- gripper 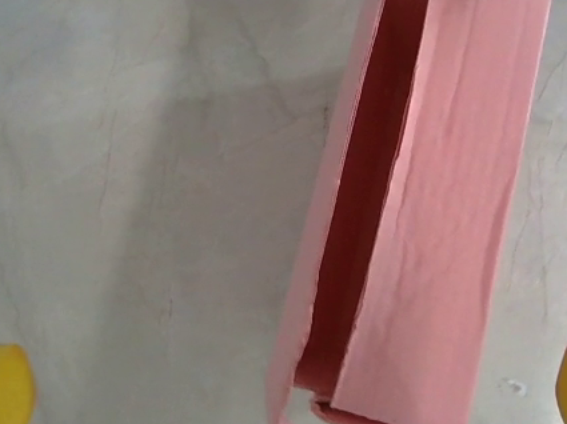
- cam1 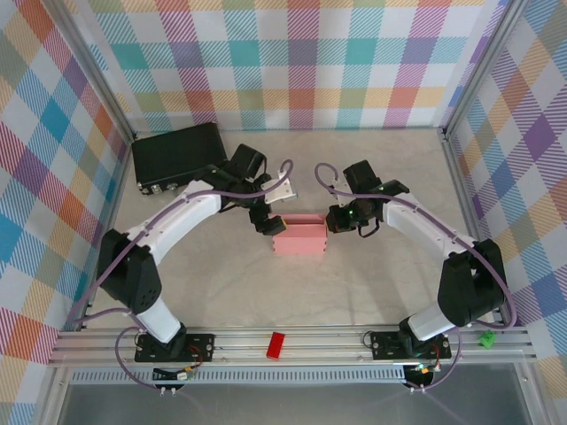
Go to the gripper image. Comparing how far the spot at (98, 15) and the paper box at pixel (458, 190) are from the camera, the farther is the spot at (98, 15).
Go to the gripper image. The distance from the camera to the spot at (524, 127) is 157 mm.
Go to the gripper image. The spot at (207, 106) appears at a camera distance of 273 mm.
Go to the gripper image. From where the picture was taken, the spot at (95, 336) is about 266 mm away.
